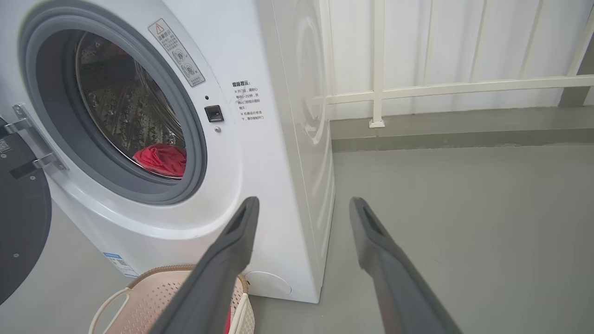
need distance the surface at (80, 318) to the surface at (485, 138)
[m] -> 1.455
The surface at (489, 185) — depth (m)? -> 0.728
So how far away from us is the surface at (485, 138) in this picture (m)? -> 0.888
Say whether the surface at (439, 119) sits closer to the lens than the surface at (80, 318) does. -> No.
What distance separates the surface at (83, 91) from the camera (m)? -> 0.420
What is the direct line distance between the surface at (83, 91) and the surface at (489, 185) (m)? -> 1.105
